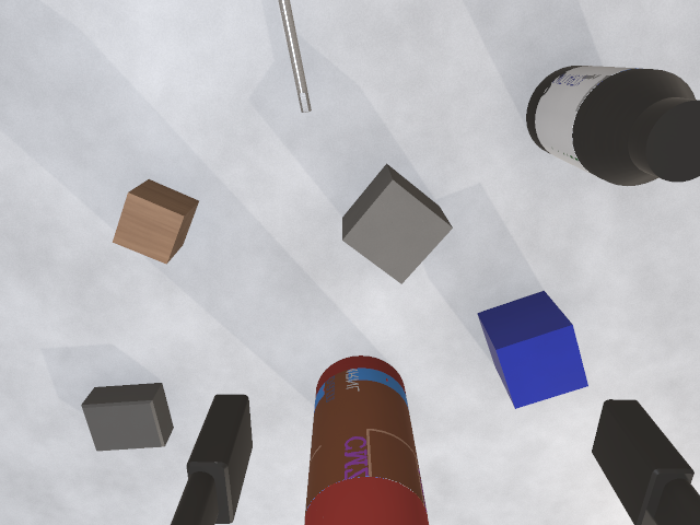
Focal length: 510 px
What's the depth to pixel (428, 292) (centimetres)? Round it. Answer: 33 centimetres
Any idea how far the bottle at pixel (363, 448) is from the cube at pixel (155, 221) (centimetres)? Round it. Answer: 16 centimetres
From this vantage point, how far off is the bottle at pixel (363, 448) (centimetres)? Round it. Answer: 26 centimetres
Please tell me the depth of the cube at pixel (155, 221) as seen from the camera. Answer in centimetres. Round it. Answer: 28 centimetres
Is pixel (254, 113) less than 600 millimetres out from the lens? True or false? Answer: true
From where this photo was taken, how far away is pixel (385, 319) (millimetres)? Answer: 337 millimetres
